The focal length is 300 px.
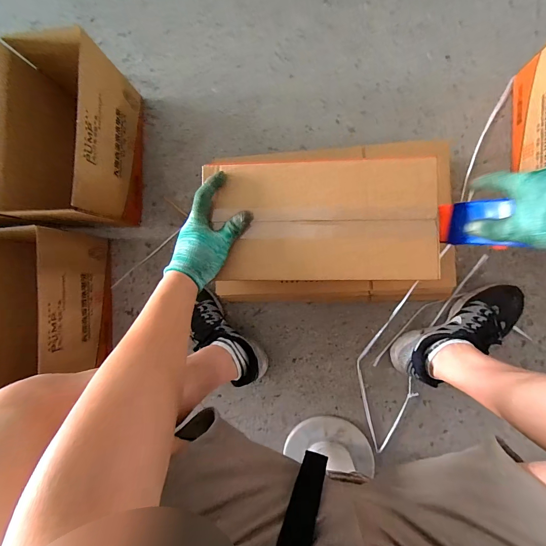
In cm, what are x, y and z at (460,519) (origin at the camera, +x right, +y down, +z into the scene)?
(20.3, 26.7, 34.2)

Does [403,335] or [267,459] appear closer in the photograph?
[267,459]

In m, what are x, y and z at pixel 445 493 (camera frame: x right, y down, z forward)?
(0.200, 0.255, 0.366)

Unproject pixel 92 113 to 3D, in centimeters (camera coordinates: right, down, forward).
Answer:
(-35.3, -31.3, 56.9)

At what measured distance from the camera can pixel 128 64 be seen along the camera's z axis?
2.466 ft

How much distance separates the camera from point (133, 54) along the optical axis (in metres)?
0.759

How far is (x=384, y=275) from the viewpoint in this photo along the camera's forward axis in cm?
42.9

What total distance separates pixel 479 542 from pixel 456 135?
2.334 ft

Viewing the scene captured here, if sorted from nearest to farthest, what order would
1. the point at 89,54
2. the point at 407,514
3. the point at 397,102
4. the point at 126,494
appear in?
the point at 126,494, the point at 407,514, the point at 89,54, the point at 397,102

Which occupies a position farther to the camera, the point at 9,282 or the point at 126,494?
the point at 9,282

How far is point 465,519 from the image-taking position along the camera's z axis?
1.115 feet

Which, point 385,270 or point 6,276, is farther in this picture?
point 6,276

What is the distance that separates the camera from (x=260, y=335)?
72.9 cm

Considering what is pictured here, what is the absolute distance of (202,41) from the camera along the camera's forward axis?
0.735 metres

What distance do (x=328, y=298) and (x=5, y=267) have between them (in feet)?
2.564

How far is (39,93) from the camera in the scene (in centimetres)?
64.1

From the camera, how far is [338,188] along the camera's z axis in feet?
1.401

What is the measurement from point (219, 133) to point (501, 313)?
0.741m

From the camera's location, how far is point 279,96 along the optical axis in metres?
0.716

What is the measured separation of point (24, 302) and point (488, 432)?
3.662ft

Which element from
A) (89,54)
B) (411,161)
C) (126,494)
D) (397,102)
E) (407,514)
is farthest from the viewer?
(397,102)

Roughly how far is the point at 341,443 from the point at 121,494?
22.80 inches

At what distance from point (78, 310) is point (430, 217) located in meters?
0.693
